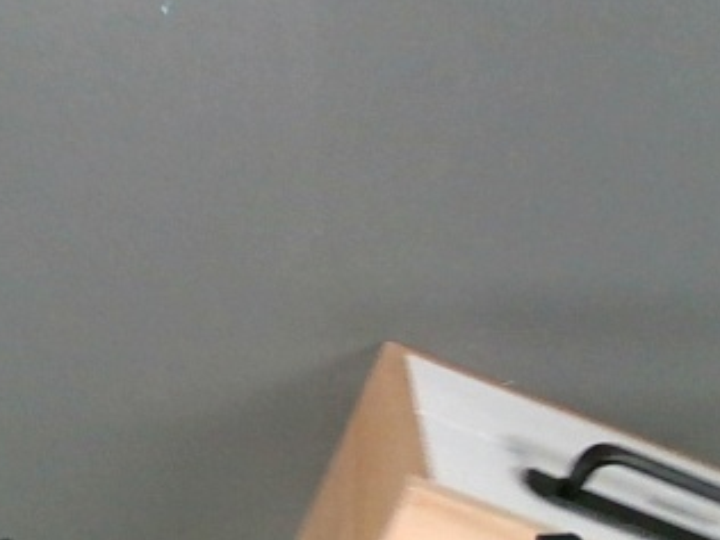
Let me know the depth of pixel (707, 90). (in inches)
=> 21.9 inches.
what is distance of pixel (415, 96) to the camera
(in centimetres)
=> 55.3 centimetres.
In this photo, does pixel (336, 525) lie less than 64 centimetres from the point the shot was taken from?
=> Yes.
